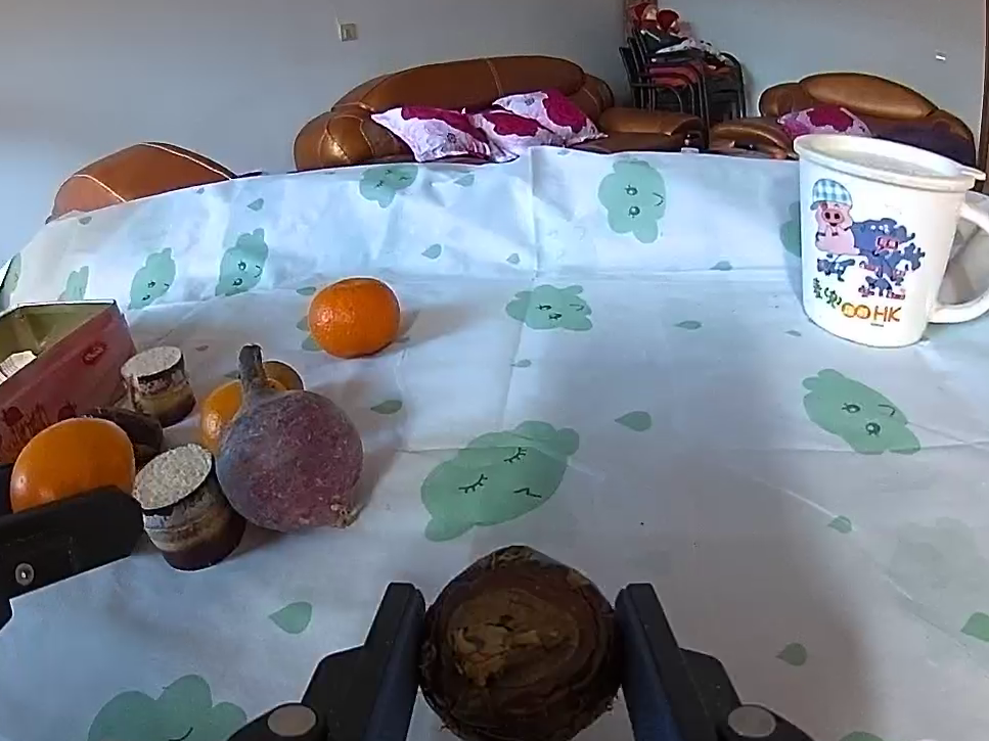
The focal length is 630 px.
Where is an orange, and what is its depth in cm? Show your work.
Location: (351, 314)
Endpoints: (354, 278), (354, 357)
Size in pixels = 357 − 278 = 79 px
Actual size ≈ 3.9 cm
Distance = focal length × actual size ÷ size in pixels = 630 × 3.9 ÷ 79 = 31.1 cm
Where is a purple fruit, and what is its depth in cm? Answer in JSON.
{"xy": [288, 457], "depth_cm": 17.7}
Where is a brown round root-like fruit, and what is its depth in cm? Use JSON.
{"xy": [521, 641], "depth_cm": 10.1}
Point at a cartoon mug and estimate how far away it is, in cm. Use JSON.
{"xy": [885, 207], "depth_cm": 23.8}
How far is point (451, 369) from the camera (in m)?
0.286
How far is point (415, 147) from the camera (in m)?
2.287
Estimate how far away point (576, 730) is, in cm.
10.2
